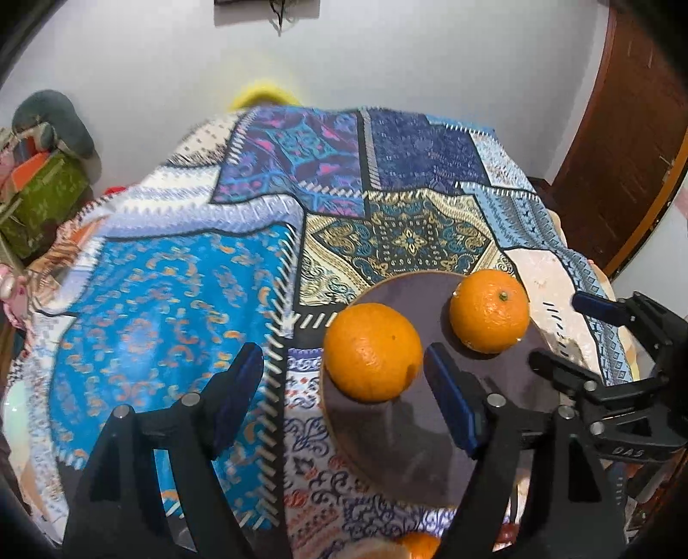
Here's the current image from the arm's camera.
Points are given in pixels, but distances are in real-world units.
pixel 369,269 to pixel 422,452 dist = 17.2 cm
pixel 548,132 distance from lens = 125.5 cm
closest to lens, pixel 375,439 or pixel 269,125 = Pixel 375,439
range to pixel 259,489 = 12.1 cm
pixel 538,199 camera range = 36.5 cm
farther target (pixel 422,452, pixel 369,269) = Pixel 369,269
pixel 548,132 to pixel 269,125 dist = 198.7 cm
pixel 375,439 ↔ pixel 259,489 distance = 8.4 cm
